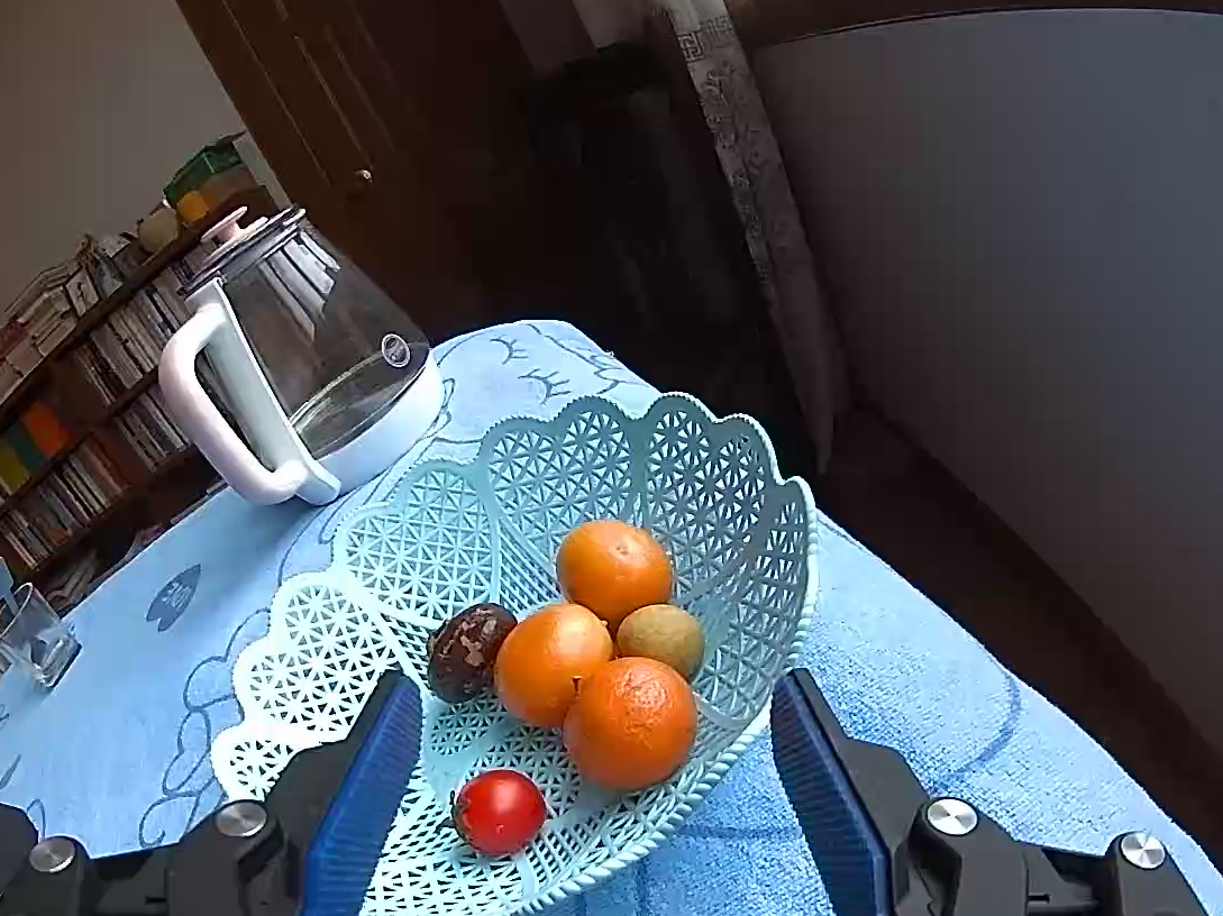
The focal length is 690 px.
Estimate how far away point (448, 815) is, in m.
0.22
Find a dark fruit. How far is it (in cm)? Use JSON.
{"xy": [463, 652], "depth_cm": 23.1}
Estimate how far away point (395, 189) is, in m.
1.77
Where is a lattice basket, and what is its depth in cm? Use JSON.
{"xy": [475, 530], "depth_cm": 29.8}
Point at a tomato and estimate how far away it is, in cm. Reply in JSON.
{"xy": [500, 809], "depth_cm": 18.3}
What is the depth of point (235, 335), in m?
0.39
